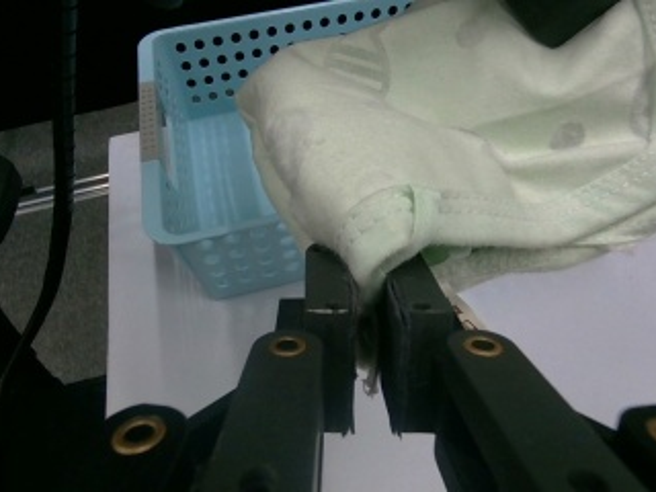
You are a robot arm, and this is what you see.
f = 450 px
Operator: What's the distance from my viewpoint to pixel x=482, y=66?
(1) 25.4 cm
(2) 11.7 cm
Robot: (2) 11.7 cm
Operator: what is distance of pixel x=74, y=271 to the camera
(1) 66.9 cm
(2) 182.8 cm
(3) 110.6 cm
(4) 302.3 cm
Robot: (3) 110.6 cm
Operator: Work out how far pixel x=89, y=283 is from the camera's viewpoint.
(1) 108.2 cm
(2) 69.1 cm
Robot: (1) 108.2 cm
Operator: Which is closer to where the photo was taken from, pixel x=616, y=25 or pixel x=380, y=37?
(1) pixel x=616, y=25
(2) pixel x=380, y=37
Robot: (1) pixel x=616, y=25
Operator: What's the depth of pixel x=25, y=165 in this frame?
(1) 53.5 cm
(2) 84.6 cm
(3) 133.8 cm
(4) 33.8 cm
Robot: (3) 133.8 cm
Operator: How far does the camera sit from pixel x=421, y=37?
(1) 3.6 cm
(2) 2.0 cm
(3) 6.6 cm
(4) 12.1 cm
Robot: (4) 12.1 cm
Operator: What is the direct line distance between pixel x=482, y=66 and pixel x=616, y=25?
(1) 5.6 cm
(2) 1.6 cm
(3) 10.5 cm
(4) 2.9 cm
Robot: (4) 2.9 cm
